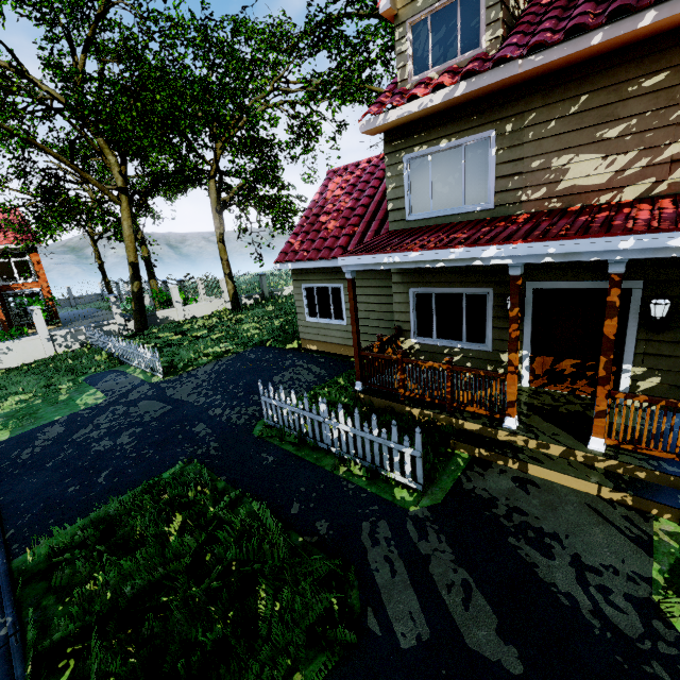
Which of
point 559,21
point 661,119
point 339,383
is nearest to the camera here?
point 661,119

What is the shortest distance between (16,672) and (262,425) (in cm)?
479

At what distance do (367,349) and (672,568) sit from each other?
5732 millimetres

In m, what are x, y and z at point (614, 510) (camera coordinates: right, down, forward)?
(3.61, 2.24, 4.47)

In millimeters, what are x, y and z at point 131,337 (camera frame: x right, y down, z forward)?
(-10823, -138, 17625)

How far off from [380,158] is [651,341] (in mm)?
9881

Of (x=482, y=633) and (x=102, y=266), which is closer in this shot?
(x=482, y=633)

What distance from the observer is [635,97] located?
16.8 ft

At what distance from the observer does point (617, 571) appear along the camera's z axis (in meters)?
3.75

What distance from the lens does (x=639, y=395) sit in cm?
461

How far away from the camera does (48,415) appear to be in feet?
32.0

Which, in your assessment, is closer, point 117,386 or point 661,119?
point 661,119

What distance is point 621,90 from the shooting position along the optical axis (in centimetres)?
519

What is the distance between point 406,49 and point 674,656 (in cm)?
984

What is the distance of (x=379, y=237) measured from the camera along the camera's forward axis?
793 cm

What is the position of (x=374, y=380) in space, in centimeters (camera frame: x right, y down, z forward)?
(85, 101, 841)

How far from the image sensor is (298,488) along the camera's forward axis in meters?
5.63

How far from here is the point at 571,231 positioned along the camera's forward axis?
15.5 ft

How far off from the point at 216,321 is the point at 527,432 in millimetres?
17664

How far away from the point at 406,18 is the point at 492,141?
10.4ft

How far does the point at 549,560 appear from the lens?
3967 mm

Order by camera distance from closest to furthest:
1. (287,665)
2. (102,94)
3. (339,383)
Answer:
(287,665), (339,383), (102,94)
